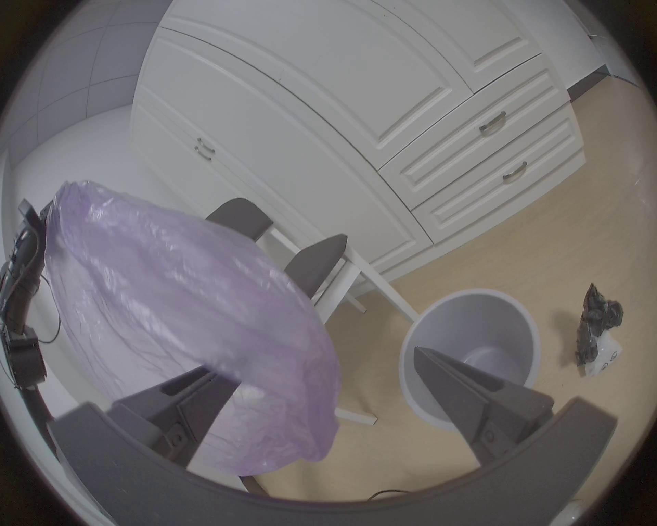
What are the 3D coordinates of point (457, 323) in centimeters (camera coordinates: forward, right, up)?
(30.9, 26.9, -12.4)

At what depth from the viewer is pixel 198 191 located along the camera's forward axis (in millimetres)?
753

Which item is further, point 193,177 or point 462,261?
point 193,177

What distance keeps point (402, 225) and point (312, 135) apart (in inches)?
17.62

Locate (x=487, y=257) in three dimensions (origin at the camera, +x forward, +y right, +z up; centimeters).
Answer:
(48.9, 55.2, 2.4)

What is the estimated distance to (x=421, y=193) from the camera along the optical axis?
20.97 inches

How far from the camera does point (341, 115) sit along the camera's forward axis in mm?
441

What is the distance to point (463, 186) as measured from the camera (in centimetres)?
47.0

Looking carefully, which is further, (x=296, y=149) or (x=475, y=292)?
(x=296, y=149)

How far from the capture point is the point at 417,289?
0.677 metres

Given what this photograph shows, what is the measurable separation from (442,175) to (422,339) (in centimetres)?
49.3

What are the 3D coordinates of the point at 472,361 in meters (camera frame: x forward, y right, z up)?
(0.336, 0.366, -0.247)

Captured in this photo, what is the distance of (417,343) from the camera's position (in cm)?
30.8

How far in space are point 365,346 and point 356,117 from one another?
818 millimetres

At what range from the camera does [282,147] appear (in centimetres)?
54.6

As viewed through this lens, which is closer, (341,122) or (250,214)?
(341,122)

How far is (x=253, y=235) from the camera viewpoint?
2.068 feet

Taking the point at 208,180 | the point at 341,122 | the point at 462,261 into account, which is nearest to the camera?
the point at 341,122

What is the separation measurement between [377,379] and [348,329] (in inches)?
12.93

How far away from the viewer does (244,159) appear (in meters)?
0.601

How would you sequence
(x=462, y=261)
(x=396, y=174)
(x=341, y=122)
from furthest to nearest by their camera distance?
(x=462, y=261), (x=396, y=174), (x=341, y=122)

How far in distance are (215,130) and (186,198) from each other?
0.469 meters

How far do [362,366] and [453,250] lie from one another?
0.596 m
